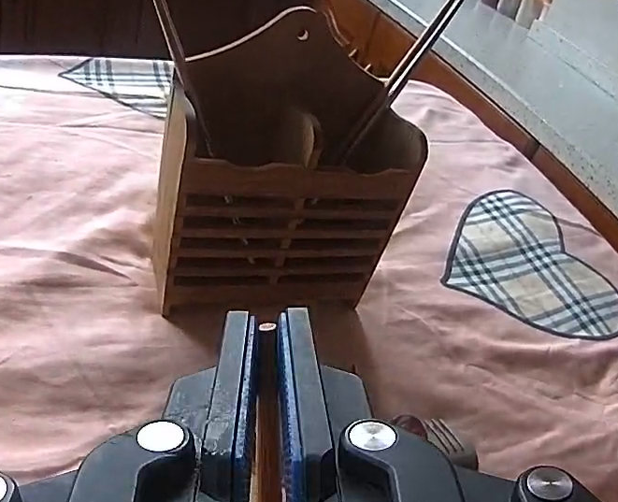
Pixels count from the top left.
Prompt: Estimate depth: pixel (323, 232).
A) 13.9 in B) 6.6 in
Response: A)

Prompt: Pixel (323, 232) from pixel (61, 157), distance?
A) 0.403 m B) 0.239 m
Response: B)

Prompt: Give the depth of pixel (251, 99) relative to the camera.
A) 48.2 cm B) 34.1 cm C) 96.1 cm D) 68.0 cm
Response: B)

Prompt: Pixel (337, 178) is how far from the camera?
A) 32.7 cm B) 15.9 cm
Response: A)

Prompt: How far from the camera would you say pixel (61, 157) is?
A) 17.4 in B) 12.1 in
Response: A)

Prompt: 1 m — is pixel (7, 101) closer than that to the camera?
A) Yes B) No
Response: A)

